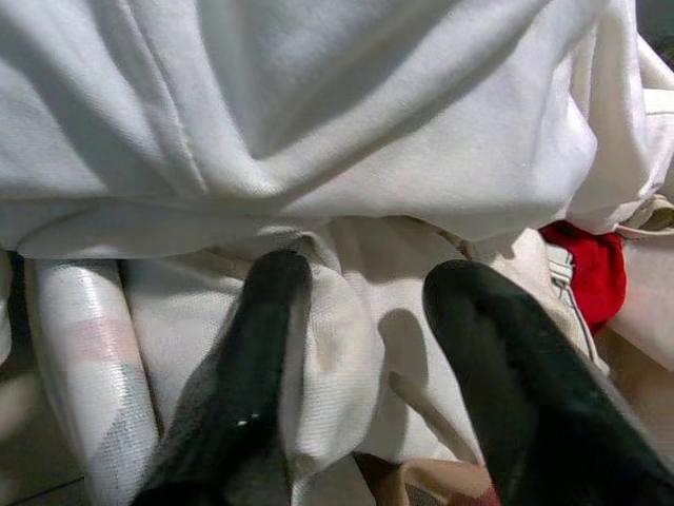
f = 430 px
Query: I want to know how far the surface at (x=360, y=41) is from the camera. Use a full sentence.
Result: Measured from the camera, the surface at (x=360, y=41) is 0.069 m away.
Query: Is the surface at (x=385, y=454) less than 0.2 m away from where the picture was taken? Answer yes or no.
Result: Yes.
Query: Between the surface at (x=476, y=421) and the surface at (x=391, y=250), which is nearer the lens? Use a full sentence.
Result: Measured from the camera, the closer of the surface at (x=391, y=250) and the surface at (x=476, y=421) is the surface at (x=476, y=421).
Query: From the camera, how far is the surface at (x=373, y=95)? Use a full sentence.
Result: The range from the camera to the surface at (x=373, y=95) is 0.076 m.
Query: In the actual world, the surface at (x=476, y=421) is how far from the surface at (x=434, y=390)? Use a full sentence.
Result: The direct distance between the surface at (x=476, y=421) and the surface at (x=434, y=390) works out to 0.055 m.
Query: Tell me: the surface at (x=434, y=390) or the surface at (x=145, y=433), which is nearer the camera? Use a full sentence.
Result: Of the surface at (x=434, y=390) and the surface at (x=145, y=433), the lower depth value goes to the surface at (x=145, y=433).
